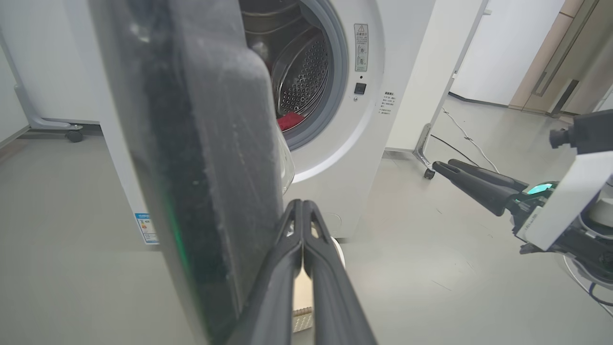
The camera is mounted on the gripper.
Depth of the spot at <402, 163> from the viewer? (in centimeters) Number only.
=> 119.7
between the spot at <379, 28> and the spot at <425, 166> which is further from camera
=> spot at <425, 166>
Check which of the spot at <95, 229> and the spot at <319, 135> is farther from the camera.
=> spot at <95, 229>
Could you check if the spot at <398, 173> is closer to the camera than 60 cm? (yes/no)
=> no
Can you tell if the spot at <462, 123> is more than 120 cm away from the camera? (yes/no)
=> yes
